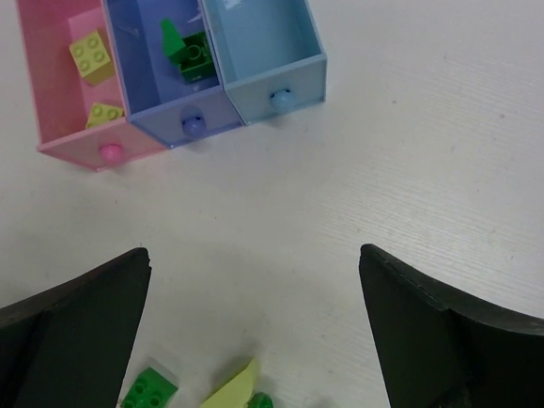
Query: For this image, determine the depth of the surface at (43, 209).
A. 652mm
B. 185mm
C. 347mm
Result: C
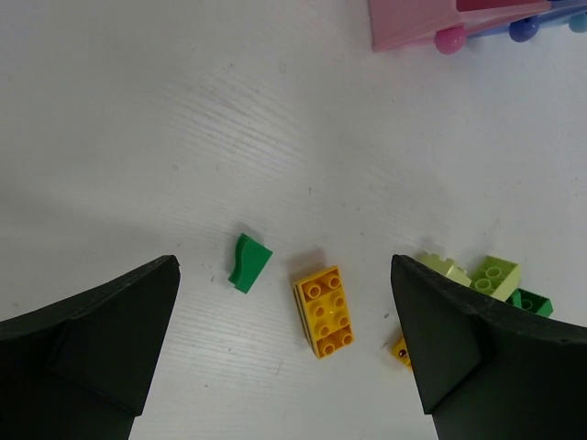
Query: For this image, determine the depth of the surface at (39, 412).
A. 23mm
B. 72mm
C. 41mm
Result: B
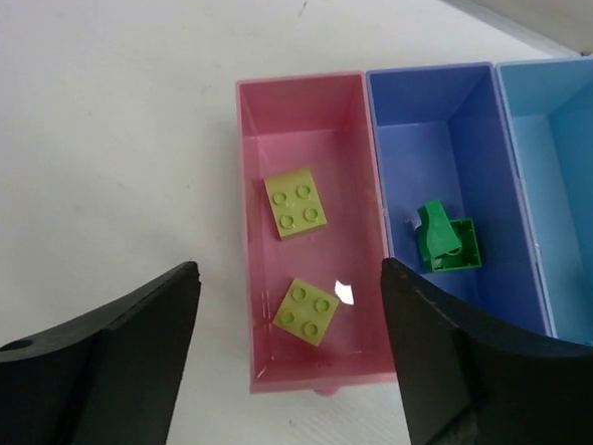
Query: For this image, determine the depth of the surface at (234, 114).
A. 299mm
B. 514mm
C. 1519mm
D. 884mm
Result: A
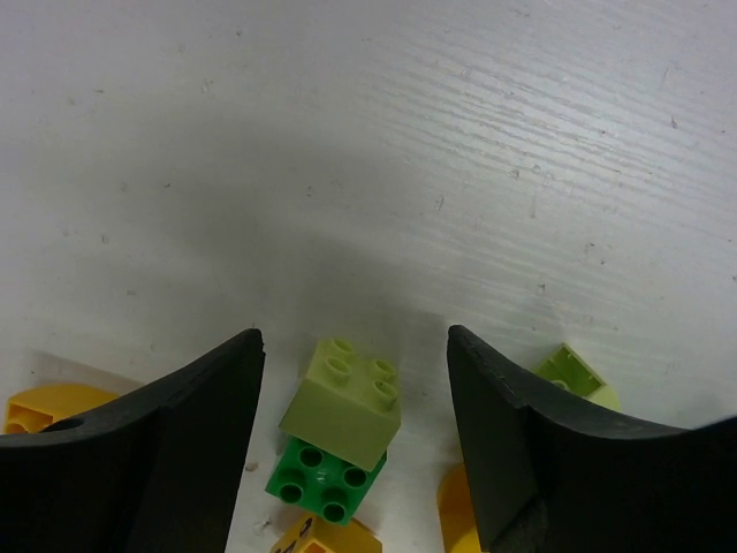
Query: For this image, determine the depth of the surface at (540, 392).
A. 56mm
B. 88mm
Result: B
